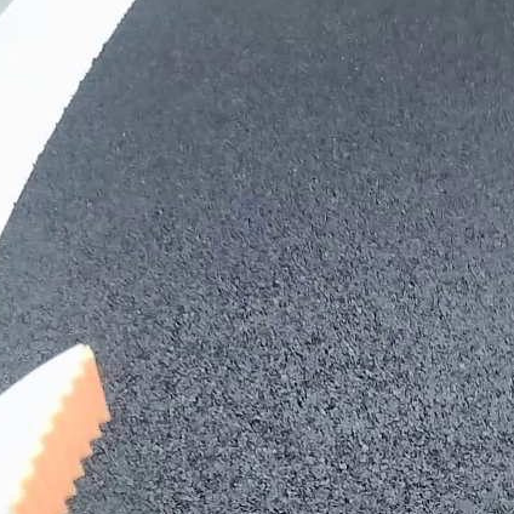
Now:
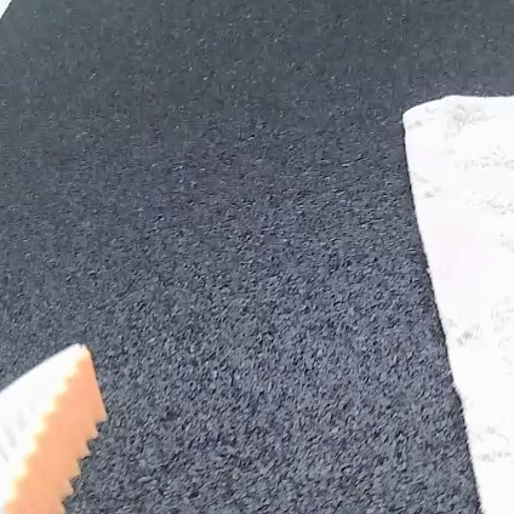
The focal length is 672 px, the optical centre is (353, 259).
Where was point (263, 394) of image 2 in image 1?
[399, 335]
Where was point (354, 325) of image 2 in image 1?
[483, 287]
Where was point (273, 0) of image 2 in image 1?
[418, 10]
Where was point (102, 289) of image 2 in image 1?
[254, 232]
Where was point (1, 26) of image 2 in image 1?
out of view
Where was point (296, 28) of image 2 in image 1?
[440, 37]
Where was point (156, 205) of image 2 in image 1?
[310, 169]
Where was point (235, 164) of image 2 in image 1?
[384, 144]
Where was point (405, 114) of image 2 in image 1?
out of view
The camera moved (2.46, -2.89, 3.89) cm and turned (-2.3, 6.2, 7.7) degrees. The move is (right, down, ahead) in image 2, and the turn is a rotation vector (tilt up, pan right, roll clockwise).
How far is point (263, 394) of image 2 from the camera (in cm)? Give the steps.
In image 1: (399, 335)
Lens distortion: small
With the camera's turn undone = (399, 335) rotated by (2.3, -6.2, -7.7) degrees = (334, 306)
Shift in y = 306 - 394 = -88 px
Pixels from centre = 306 - 259 = 47 px
Depth = (focal length · move down - pixels from centre · move ahead) / shift = (672 · (-2.89) - 47 · 3.89) / (-88) = (-1942.08 - 182.83) / (-88) = -2124.91 / (-88) = 24.1 cm
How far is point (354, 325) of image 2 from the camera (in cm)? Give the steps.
In image 1: (483, 287)
Lens distortion: small
With the camera's turn undone = (483, 287) rotated by (2.3, -6.2, -7.7) degrees = (410, 247)
Shift in y = 247 - 325 = -78 px
Pixels from centre = 247 - 259 = -12 px
Depth = (focal length · move down - pixels from centre · move ahead) / shift = (672 · (-2.89) - (-12) · 3.89) / (-78) = (-1942.08 - (-46.68)) / (-78) = -1895.4 / (-78) = 24.3 cm
